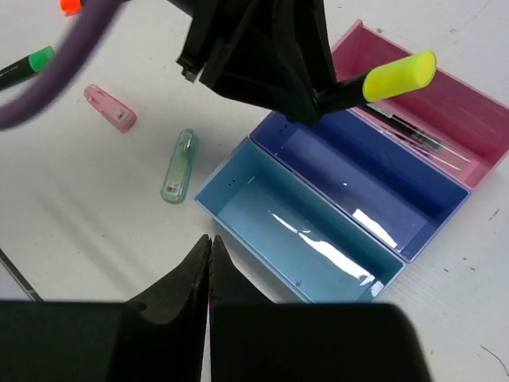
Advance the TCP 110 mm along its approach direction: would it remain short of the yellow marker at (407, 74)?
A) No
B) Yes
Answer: A
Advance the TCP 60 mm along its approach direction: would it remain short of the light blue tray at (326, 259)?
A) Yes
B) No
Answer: A
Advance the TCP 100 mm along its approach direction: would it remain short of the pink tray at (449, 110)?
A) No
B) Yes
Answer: B
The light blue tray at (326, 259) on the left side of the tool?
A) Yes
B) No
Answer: B
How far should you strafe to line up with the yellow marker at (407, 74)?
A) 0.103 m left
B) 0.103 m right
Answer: B
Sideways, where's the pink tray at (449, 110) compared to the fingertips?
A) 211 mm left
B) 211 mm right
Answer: B
